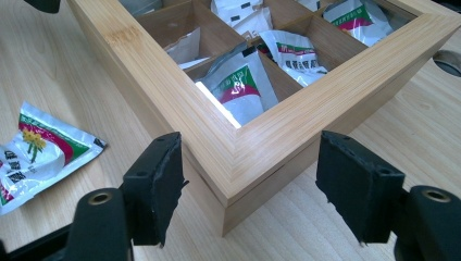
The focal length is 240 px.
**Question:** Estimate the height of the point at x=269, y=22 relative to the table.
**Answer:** Its height is 5 centimetres.

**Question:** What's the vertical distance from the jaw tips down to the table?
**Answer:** The tips are 8 centimetres up.

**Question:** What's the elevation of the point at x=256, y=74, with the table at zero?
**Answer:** Its height is 7 centimetres.

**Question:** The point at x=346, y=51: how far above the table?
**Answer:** It's 7 centimetres up.

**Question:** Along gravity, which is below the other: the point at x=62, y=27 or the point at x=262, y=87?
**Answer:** It's the point at x=62, y=27.

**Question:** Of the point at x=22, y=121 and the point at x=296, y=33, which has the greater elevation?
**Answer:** The point at x=296, y=33 is higher.

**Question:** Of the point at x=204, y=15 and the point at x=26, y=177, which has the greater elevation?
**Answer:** It's the point at x=204, y=15.

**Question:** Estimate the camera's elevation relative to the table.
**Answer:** It's 18 centimetres up.

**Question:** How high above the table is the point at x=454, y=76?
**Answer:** It's 0 centimetres up.

